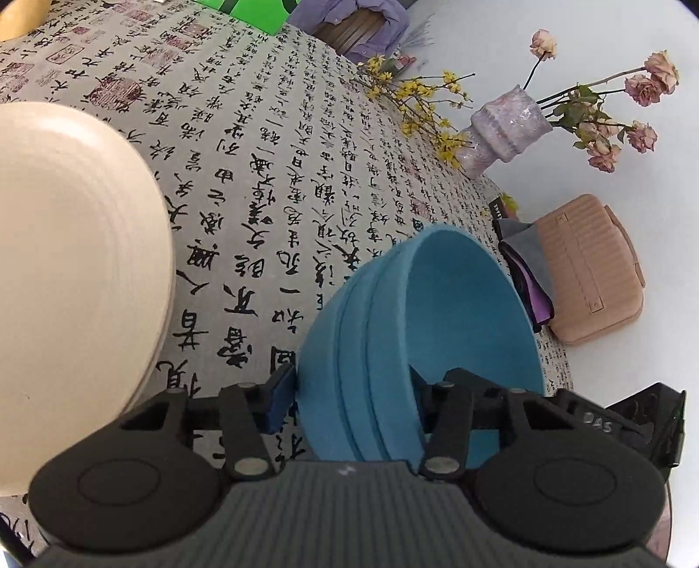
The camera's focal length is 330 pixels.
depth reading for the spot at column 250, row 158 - 0.256 m
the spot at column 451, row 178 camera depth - 0.585 m
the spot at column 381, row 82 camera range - 0.522 m
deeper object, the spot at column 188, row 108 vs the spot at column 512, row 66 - The spot at column 512, row 66
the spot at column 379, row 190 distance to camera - 0.374 m
